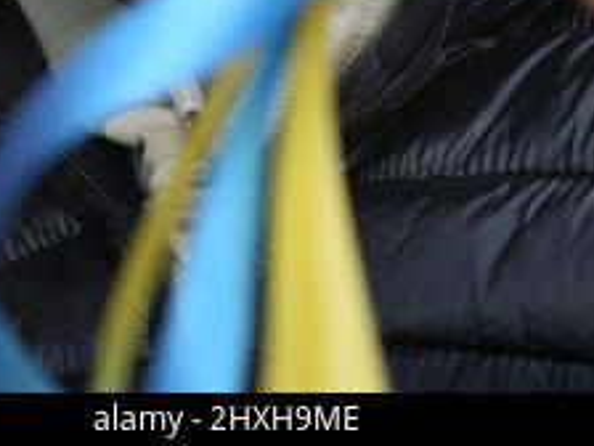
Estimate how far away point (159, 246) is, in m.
0.753
